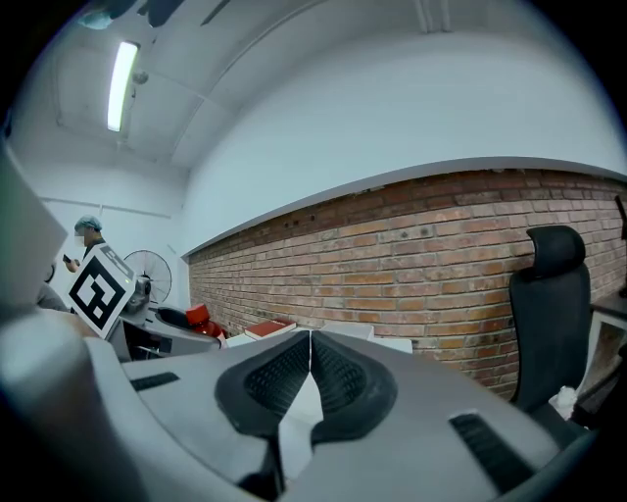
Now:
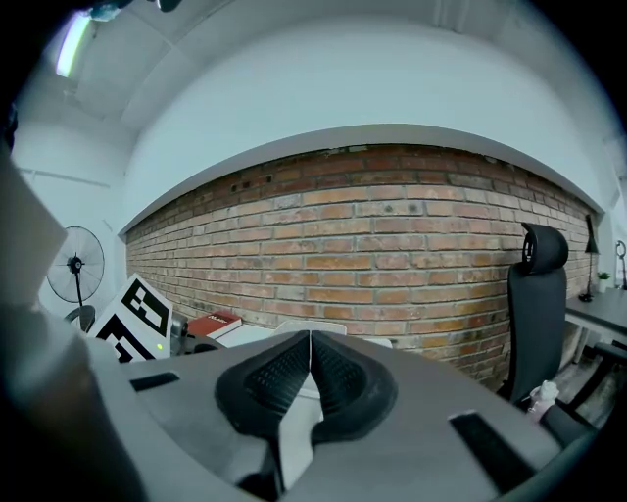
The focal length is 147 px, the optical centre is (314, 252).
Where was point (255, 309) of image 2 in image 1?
[306, 315]
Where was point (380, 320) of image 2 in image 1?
[403, 323]
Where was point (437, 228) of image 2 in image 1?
[447, 246]
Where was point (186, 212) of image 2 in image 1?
[248, 242]
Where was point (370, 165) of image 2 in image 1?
[387, 200]
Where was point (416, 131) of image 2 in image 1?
[419, 170]
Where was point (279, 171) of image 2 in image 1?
[320, 211]
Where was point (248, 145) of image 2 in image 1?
[295, 197]
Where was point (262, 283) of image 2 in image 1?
[312, 296]
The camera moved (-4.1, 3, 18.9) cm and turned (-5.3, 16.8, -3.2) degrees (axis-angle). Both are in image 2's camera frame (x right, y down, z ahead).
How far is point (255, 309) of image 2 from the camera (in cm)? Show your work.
Same point in image 1: (306, 315)
Lens distortion: small
Without the rotation = (306, 315) rotated by (5.3, -16.8, 3.2) degrees = (259, 301)
Parallax in y = 301 − 309 = -8 px, too small to triangulate
Depth by eye ≈ 56.6 cm
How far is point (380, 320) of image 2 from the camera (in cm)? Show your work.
Same point in image 1: (403, 323)
Lens distortion: too large to triangulate
Depth by eye ≈ 45.1 cm
